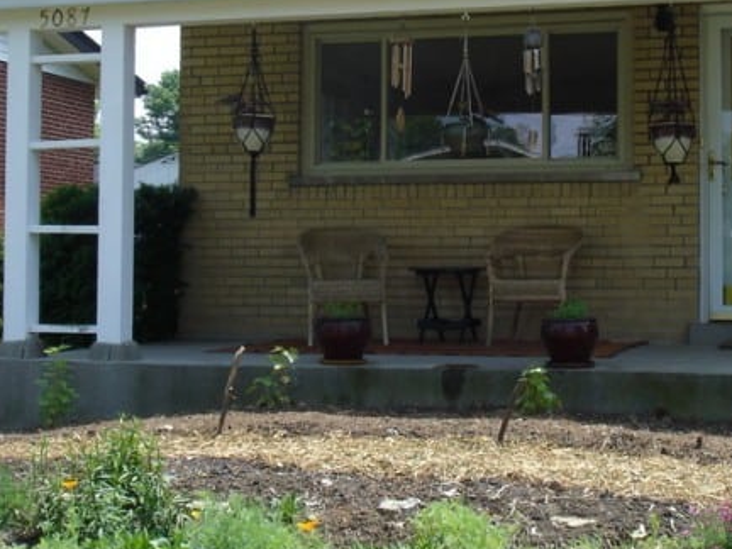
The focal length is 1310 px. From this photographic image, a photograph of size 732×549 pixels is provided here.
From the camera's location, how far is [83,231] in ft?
29.3

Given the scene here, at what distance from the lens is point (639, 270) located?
9951 mm

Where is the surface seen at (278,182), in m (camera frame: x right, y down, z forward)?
(-0.72, -0.77, 10.91)

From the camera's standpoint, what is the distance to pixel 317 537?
5078mm

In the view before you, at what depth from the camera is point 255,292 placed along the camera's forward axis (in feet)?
36.0

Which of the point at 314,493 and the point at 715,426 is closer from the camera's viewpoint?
the point at 314,493

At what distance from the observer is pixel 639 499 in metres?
5.53

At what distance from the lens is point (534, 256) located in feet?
32.8

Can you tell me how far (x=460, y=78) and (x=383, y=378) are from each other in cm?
317

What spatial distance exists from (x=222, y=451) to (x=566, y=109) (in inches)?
187

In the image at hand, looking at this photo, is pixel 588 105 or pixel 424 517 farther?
pixel 588 105

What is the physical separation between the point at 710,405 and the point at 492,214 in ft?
10.3

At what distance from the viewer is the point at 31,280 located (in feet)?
30.2

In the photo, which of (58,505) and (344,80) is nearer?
(58,505)

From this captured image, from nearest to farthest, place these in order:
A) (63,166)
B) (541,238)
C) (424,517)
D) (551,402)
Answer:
(424,517) → (551,402) → (541,238) → (63,166)

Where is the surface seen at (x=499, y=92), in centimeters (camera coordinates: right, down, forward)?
(107, -147, 1049)

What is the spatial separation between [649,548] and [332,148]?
6590mm

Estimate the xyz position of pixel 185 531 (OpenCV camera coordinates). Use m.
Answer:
(-0.67, 0.95, 4.98)

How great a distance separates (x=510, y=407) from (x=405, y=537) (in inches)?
68.4

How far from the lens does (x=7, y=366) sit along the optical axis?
907 cm

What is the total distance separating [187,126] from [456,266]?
107 inches

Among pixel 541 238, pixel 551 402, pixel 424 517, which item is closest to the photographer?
pixel 424 517

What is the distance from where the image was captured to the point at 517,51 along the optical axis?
34.3ft
